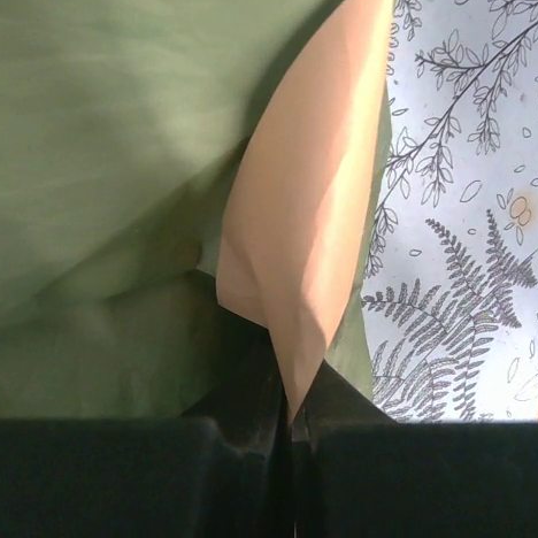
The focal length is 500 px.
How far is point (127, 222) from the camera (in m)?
0.122
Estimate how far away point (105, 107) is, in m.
0.113
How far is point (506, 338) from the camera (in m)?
0.207
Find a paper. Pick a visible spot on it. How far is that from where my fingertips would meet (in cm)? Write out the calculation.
Where the fingertips would meet: at (289, 330), depth: about 14.9 cm
Paper: at (299, 196), depth: about 12.1 cm
Forward = object depth - fingertip depth = 12.1 - 14.9 = -2.8 cm
Right of the fingertips: about 0.3 cm
Down from the fingertips: about -3.6 cm
Distance = sqrt(forward^2 + right^2 + down^2) = sqrt((-2.8)^2 + 0.3^2 + (-3.6)^2) = 4.6 cm
